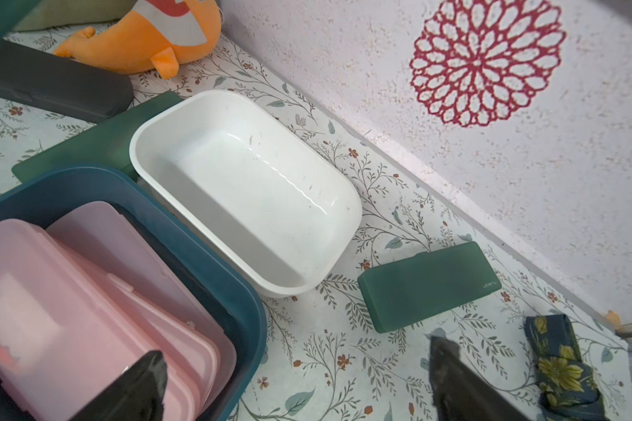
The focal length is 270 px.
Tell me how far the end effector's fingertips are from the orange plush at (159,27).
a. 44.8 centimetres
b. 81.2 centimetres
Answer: a. 44.8 centimetres
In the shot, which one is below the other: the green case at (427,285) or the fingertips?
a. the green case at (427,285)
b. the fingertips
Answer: b. the fingertips
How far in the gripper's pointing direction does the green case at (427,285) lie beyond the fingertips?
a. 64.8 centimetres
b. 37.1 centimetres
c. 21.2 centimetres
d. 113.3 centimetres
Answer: c. 21.2 centimetres
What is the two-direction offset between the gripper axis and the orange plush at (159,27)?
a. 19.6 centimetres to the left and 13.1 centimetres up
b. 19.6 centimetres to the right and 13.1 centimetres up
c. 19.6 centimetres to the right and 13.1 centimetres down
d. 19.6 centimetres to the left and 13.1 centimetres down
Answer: a. 19.6 centimetres to the left and 13.1 centimetres up
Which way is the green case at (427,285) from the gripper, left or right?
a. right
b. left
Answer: a. right
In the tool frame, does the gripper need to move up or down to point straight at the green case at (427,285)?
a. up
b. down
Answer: b. down
